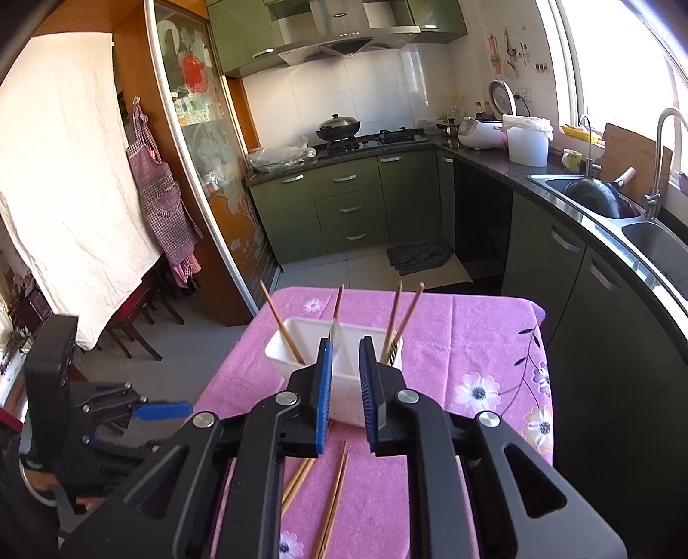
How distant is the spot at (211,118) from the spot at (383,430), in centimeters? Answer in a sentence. The estimated distance from the spot at (211,118) to the spot at (383,430) is 173.8 centimeters.
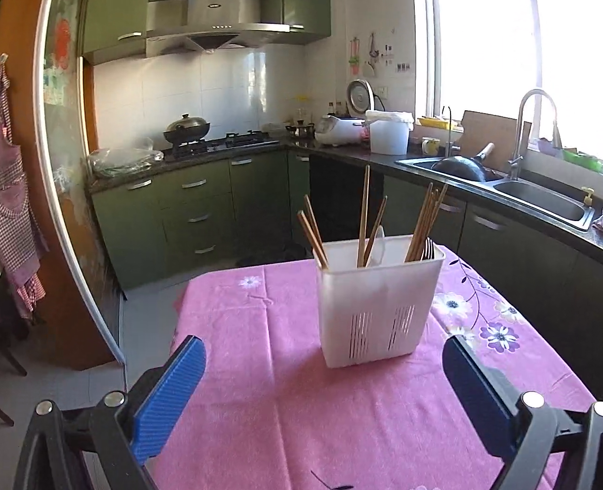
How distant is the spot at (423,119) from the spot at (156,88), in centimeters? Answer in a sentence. The estimated distance from the spot at (423,119) to the spot at (156,88) is 182.0 centimeters.
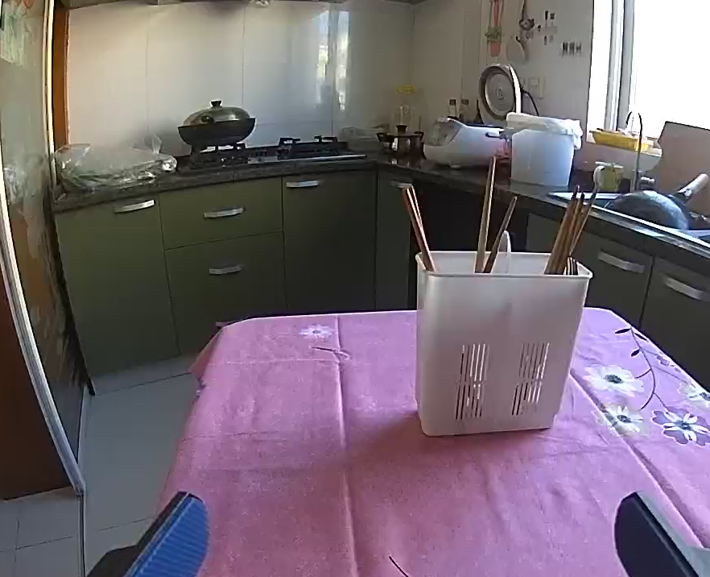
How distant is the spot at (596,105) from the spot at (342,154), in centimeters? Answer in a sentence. The estimated distance from the spot at (596,105) to the spot at (342,154) is 105.3 centimeters.
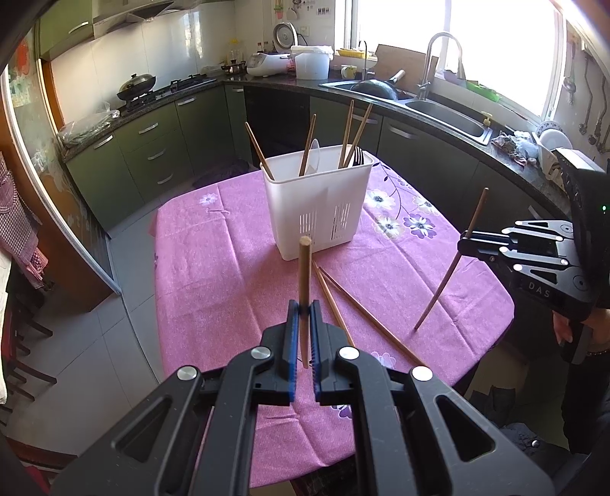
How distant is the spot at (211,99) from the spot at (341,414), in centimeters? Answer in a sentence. The estimated distance from the spot at (211,99) to the spot at (341,414) is 187.7 centimeters.
